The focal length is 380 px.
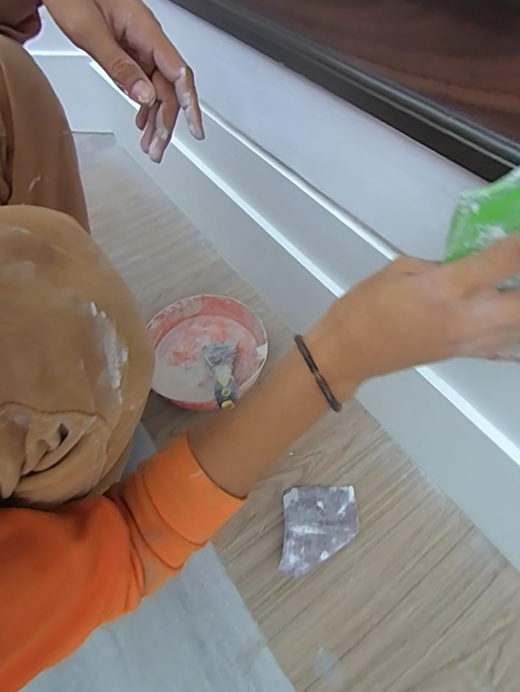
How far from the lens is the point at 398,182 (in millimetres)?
335

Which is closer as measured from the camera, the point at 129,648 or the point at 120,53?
the point at 120,53

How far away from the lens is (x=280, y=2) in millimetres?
342

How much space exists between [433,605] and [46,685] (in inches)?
18.76

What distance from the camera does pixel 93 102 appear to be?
3.312ft

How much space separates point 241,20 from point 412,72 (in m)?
0.215

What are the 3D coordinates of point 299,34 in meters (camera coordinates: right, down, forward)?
(0.035, -0.278, 0.342)

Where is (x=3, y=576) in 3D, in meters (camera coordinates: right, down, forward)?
(-0.134, 0.121, 0.200)

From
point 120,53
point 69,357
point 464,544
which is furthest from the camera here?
point 464,544

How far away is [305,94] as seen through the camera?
1.214 feet

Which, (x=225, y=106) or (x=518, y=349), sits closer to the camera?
(x=518, y=349)

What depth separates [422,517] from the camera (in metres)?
0.522

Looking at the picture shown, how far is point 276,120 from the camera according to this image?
0.433m

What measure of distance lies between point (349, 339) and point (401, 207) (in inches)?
6.56

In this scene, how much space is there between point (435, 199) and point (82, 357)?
291 millimetres

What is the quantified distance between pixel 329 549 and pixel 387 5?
54.8 centimetres

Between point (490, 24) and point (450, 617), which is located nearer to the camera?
point (490, 24)

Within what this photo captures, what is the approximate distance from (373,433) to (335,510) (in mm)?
137

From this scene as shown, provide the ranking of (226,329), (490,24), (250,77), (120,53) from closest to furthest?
(490,24)
(120,53)
(250,77)
(226,329)

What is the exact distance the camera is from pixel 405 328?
0.782 feet

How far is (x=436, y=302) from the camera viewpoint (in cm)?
21.7

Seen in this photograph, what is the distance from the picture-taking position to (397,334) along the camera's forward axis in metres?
0.244

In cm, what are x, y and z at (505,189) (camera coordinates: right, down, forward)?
(12.2, -7.8, 19.0)
